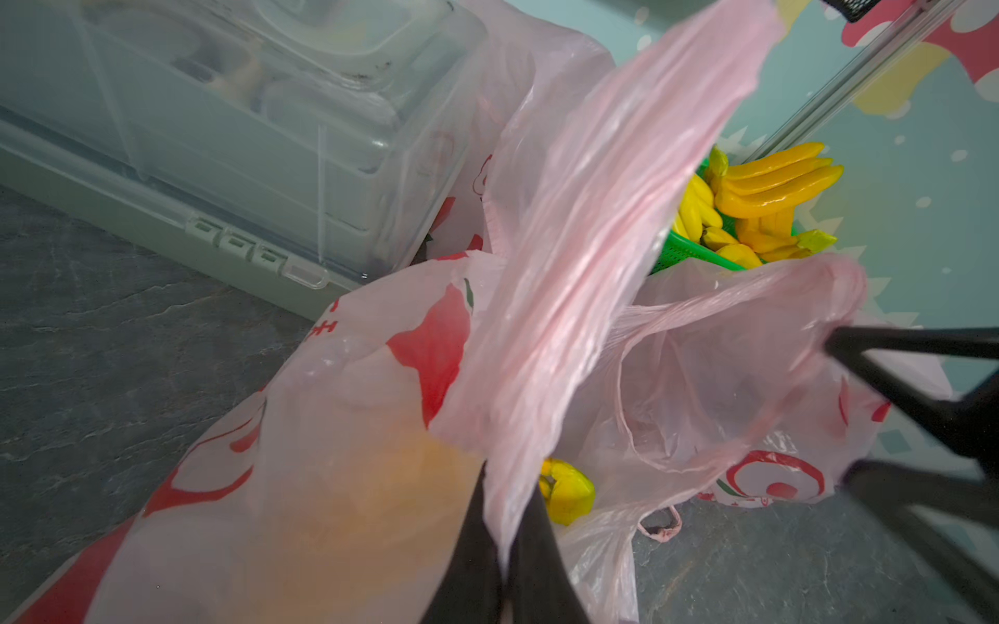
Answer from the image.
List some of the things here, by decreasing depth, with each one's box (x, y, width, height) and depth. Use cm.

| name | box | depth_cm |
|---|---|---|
| yellow toy fruit | [725, 142, 100, 38] | 62.0 |
| yellow toy fruit | [723, 158, 110, 37] | 60.9 |
| yellow toy fruit | [716, 165, 127, 53] | 59.1 |
| yellow toy fruit | [703, 227, 36, 24] | 58.6 |
| clear plastic storage box | [0, 0, 485, 288] | 17.4 |

